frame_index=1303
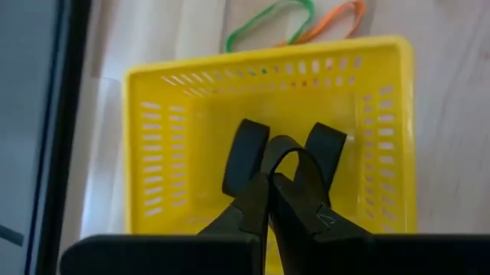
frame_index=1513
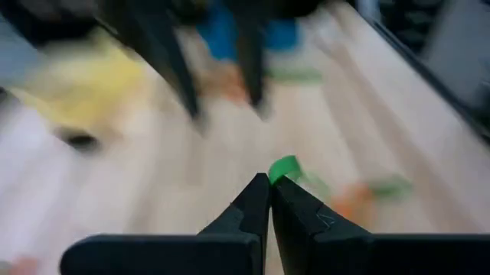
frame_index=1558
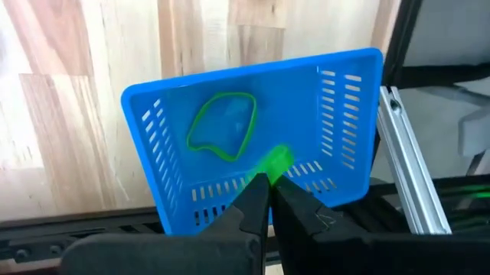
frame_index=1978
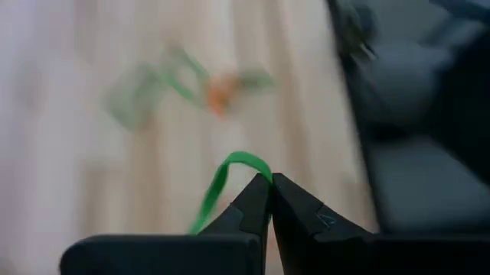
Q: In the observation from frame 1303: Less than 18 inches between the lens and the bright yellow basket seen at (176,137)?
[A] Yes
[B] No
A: [A] Yes
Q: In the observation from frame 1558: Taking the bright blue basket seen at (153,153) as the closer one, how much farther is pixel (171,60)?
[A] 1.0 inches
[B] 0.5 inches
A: [A] 1.0 inches
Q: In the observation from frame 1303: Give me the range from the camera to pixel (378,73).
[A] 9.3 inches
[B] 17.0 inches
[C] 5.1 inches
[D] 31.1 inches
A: [C] 5.1 inches
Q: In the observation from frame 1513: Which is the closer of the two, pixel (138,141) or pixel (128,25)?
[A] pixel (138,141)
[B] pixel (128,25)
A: [B] pixel (128,25)
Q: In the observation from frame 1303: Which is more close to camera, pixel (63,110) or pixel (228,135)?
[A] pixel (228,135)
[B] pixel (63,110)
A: [A] pixel (228,135)
